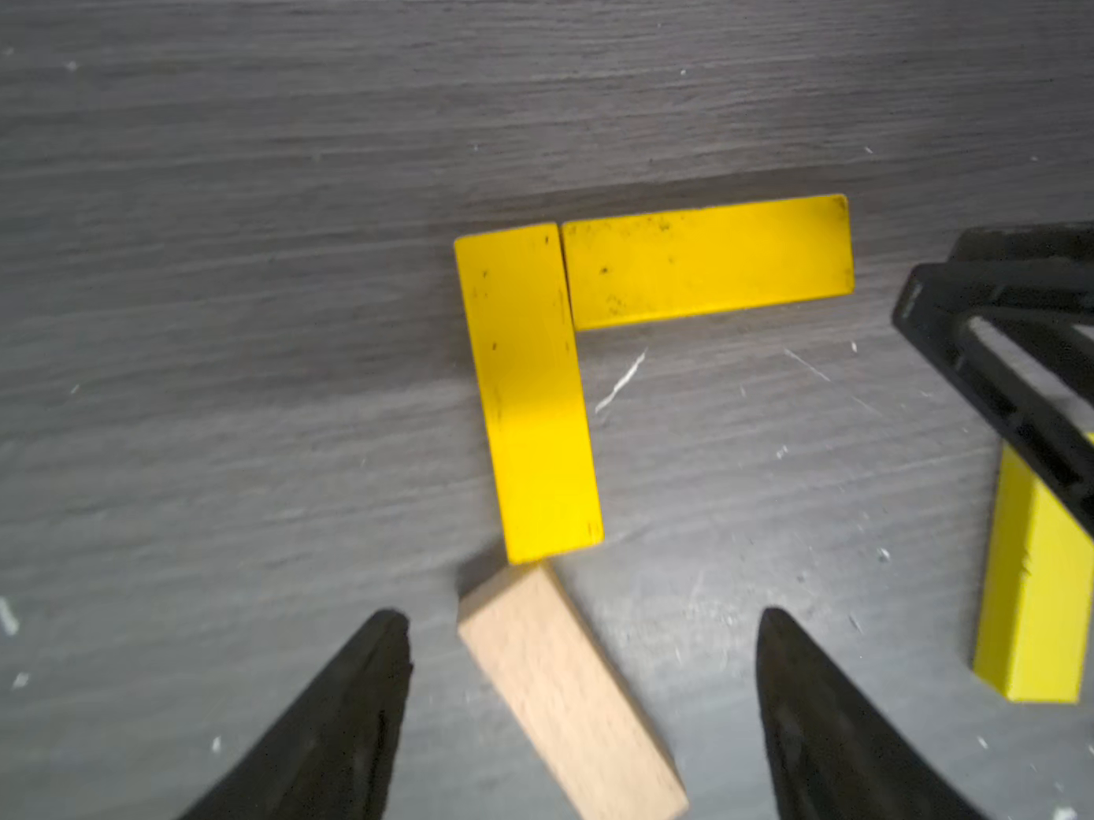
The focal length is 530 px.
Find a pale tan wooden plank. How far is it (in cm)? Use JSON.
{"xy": [567, 699], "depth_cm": 15.5}
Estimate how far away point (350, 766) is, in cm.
7.7
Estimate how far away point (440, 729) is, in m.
0.16
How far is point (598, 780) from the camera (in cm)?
15.8
